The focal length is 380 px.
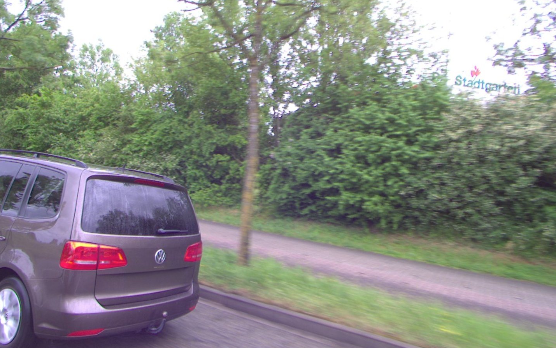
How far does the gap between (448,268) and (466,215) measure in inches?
135

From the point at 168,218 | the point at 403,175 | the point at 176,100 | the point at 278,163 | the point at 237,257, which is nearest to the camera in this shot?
the point at 168,218

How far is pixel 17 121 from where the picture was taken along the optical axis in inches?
872

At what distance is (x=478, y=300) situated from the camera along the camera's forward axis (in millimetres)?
6706

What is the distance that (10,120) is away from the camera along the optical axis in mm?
21966

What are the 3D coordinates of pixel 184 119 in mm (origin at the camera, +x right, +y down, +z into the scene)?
(-4369, -2414, 17781)

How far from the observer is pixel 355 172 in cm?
1200

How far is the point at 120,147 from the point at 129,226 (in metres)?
17.5

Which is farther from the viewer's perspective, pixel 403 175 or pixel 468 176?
pixel 403 175

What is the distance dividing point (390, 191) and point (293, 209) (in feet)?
12.4

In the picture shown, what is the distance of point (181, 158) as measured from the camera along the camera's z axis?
55.7ft

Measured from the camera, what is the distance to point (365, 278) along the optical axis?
289 inches

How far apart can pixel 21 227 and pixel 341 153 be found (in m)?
11.8

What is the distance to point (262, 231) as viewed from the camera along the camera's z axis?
492 inches

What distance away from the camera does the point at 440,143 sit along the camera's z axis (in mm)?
11484

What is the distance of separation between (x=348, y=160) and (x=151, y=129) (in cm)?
1010

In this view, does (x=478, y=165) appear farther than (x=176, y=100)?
No

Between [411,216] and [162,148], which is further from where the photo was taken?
[162,148]

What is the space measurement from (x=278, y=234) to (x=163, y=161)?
7.44 meters

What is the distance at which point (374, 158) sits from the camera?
11786 millimetres

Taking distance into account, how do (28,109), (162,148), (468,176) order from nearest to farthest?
(468,176) → (162,148) → (28,109)

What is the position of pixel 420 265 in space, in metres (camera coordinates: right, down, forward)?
(3.54, 2.20, 9.64)

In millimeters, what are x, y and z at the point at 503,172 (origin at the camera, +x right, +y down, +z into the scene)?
(6220, -13, 10913)
